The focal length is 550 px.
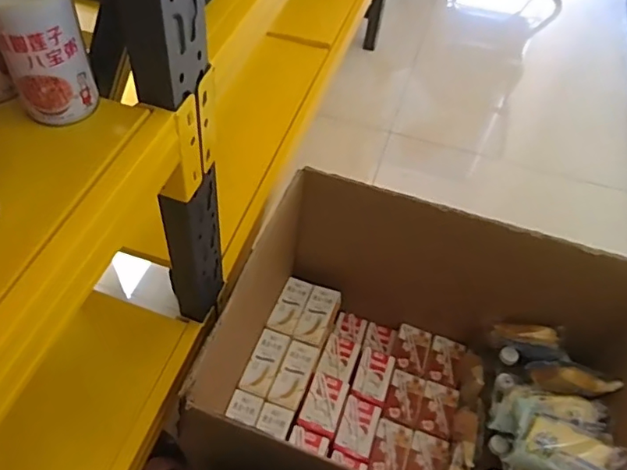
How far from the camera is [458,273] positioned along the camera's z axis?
103.4 centimetres

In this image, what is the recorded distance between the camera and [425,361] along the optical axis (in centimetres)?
110.7

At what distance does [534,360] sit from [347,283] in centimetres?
37.2

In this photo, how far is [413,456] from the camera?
98.7cm

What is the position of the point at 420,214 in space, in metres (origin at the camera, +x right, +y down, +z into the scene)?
(0.174, -0.033, 0.926)

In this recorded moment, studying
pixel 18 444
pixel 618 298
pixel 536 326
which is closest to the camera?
pixel 18 444

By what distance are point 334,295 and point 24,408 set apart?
604 mm

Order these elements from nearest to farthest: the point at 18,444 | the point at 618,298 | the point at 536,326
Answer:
the point at 18,444, the point at 618,298, the point at 536,326

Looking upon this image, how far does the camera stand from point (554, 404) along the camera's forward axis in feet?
2.96

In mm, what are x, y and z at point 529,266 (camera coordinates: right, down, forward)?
(356, 53, 952)

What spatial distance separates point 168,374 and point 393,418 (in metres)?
0.47

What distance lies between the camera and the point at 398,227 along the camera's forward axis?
0.98 metres

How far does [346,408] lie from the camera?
988 mm

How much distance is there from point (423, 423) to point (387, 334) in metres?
0.20

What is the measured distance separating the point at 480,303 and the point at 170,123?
2.520 feet

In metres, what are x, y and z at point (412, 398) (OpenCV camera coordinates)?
(0.185, 0.309, 1.052)

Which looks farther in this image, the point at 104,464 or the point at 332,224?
the point at 332,224

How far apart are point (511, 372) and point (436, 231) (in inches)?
11.86

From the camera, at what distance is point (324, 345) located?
3.339ft

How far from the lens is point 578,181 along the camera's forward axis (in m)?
1.66

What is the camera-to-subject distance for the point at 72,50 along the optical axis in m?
0.42

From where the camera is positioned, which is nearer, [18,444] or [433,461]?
[18,444]
